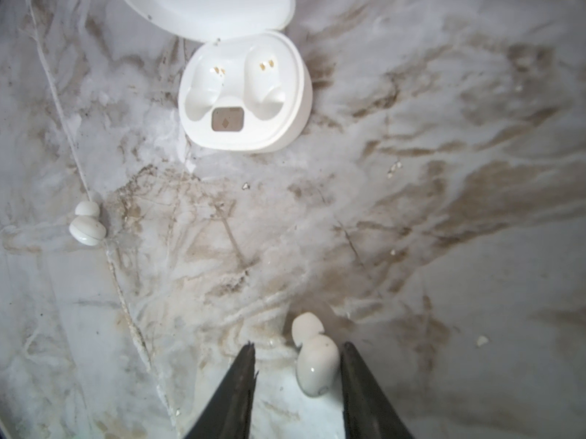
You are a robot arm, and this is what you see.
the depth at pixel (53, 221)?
194 mm.
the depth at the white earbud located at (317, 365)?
89 mm.
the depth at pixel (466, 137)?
77 mm.
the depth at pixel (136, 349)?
155 mm.
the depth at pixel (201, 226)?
127 mm.
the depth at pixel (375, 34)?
87 mm.
